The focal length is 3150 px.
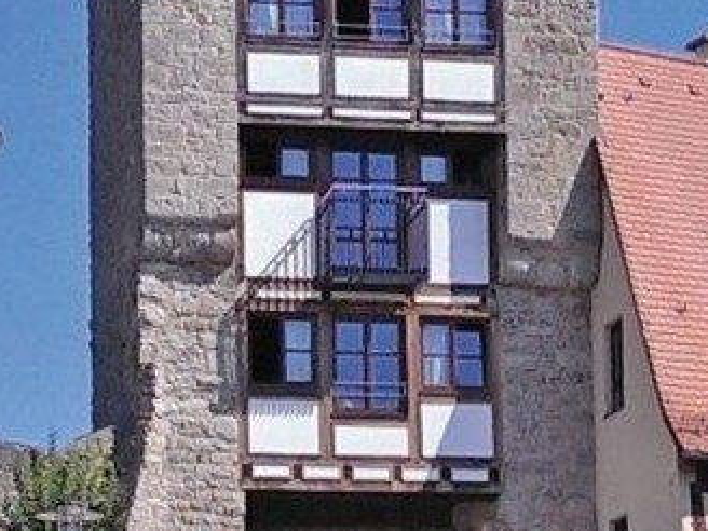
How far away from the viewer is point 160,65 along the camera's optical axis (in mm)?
30438

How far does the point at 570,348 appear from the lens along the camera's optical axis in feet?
103

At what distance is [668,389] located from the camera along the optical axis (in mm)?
29561

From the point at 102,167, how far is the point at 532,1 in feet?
16.3

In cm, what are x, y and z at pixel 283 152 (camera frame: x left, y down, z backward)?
(69, -111, -3093)

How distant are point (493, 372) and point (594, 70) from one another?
327 cm

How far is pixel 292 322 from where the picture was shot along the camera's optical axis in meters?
30.6

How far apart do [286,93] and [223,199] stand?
1219 millimetres

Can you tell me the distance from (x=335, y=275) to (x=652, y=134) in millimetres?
4216

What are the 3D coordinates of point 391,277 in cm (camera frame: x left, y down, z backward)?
(-37, 12, -3073)

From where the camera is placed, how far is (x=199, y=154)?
30350 mm

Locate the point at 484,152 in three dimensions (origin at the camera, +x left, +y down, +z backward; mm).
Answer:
(-1308, -1136, -31566)

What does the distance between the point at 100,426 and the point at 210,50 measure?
14.9ft

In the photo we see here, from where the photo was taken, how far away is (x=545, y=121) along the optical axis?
3144 cm

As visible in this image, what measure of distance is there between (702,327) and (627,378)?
892mm

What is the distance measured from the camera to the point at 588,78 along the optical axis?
3176 cm

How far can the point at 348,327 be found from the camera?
3064cm

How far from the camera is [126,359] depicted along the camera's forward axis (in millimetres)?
31074
